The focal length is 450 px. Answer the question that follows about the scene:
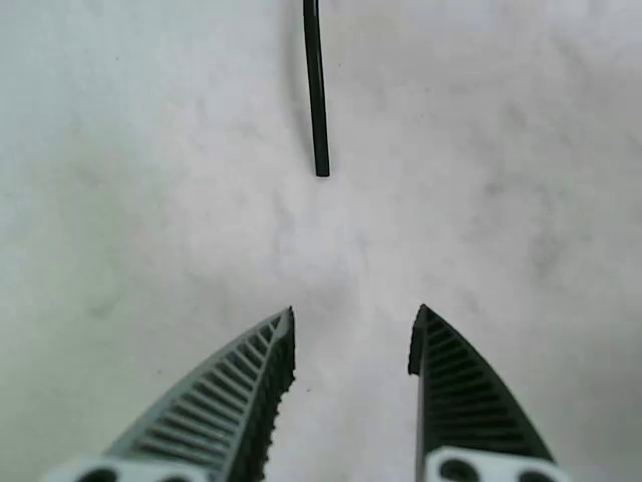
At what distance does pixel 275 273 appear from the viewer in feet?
0.542

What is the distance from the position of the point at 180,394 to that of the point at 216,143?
10.6 cm

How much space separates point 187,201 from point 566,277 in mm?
136

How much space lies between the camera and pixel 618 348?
14.3 centimetres

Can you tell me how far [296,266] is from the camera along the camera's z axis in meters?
0.164

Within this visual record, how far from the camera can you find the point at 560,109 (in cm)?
15.0

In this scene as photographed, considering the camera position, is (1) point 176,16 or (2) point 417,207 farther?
(1) point 176,16

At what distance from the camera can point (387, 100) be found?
0.161 meters

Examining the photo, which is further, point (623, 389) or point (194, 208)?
point (194, 208)

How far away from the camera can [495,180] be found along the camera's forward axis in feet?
0.501

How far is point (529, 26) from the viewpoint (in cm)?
15.4

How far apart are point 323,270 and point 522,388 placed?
0.248ft

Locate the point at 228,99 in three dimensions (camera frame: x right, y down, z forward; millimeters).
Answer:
(-36, -54, 173)

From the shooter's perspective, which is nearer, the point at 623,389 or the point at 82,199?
the point at 623,389

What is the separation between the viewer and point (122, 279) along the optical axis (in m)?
0.176

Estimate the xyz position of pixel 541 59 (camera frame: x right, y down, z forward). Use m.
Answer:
(0.073, -0.061, 0.152)

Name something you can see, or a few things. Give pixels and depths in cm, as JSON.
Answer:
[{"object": "counter", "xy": [120, 152], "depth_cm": 18.0}]

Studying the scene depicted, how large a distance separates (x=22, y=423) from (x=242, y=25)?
0.179 metres
